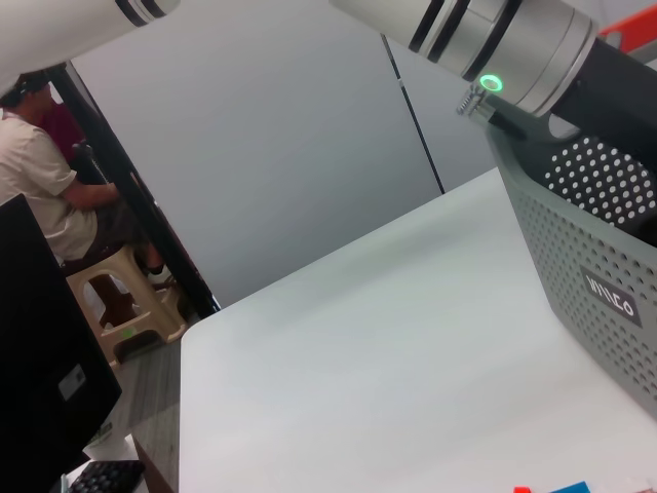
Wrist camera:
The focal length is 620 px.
Q1. In this picture, how far from the camera is the spot at column 567, row 408? In centimeters, please.
A1. 44.3 cm

Q2. Depth estimate for the spot at column 227, row 241, please. In centimeters, please.
A2. 91.4 cm

Q3. Compare the depth of the spot at column 353, row 59 and the spot at column 443, row 387. Which is farther?
A3. the spot at column 353, row 59

Q4. Find the depth of the spot at column 108, row 144. In centimeters, please.
A4. 119.4 cm

